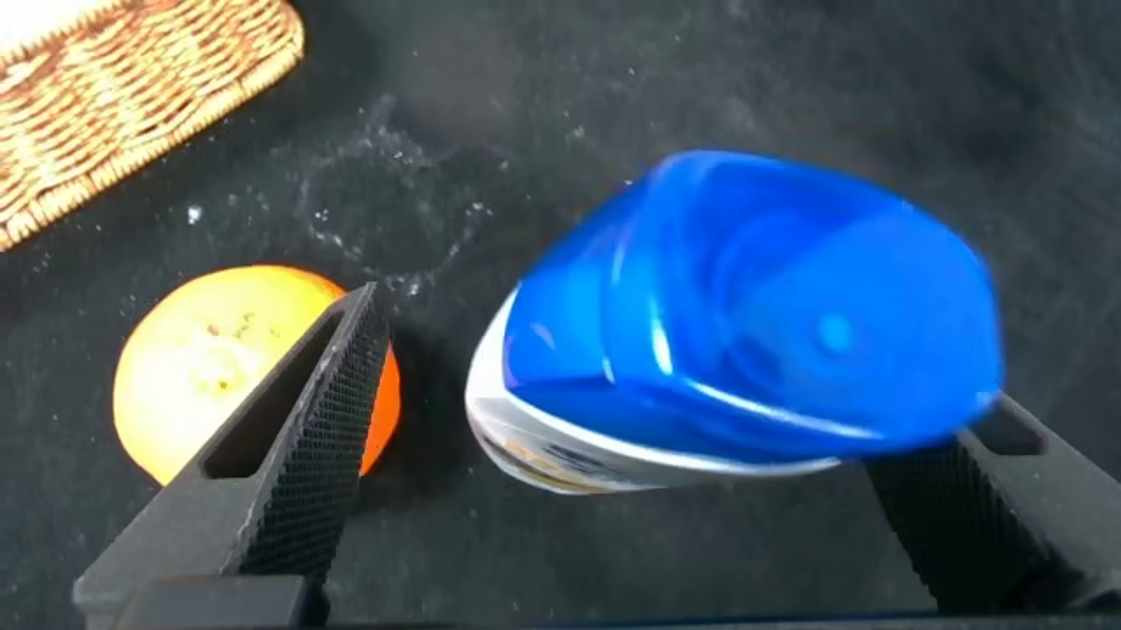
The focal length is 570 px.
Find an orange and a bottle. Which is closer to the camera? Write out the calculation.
Orange: pixel (223, 326), depth ~ 14.1 cm
Bottle: pixel (745, 333), depth ~ 5.6 cm
Compare the depths: 5.6 < 14.1
Closer: bottle
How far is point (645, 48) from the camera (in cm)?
27.9
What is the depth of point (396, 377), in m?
0.171
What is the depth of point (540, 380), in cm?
7.4
